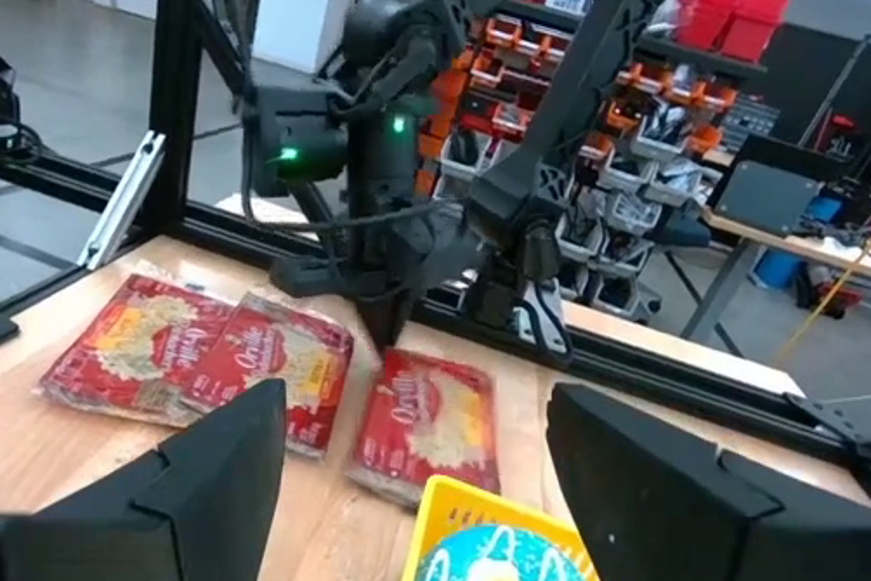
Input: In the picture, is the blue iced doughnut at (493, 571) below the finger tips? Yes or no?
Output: yes
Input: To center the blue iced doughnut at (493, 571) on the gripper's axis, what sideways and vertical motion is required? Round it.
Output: right 2 in / down 6 in
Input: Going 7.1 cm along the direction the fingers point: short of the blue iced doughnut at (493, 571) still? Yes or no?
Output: yes
